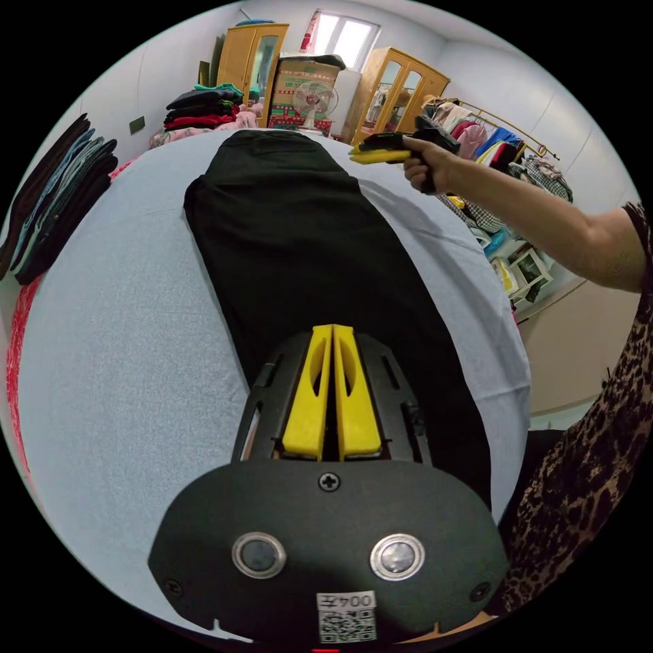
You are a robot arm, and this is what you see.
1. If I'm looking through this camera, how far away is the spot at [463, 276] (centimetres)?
approx. 25.1 centimeters
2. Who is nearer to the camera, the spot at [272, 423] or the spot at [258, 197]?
the spot at [272, 423]
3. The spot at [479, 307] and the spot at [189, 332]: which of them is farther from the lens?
the spot at [479, 307]
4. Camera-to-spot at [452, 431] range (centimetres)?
approx. 14.9 centimeters
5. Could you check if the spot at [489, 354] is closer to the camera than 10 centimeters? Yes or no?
no
